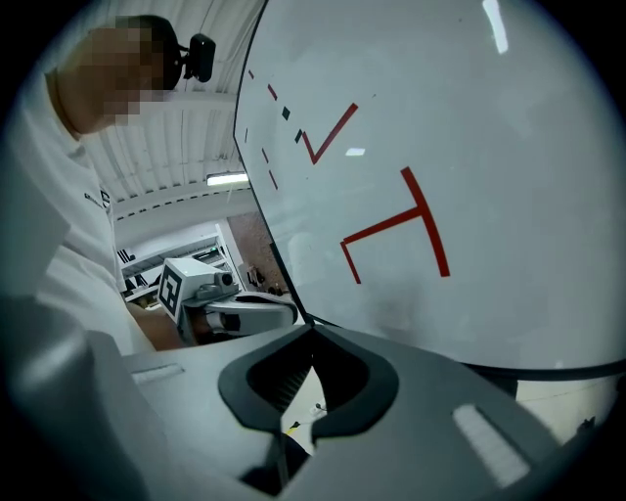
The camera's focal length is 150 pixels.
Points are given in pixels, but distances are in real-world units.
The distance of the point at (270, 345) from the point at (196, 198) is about 328.2 cm.
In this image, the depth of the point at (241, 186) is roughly 269.9 cm.
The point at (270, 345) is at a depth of 7.2 cm.
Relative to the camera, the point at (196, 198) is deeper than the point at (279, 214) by 185.9 cm.
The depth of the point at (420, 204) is 12.8 cm.
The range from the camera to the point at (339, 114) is 15.3 cm.
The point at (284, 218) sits 41.0 cm from the camera.
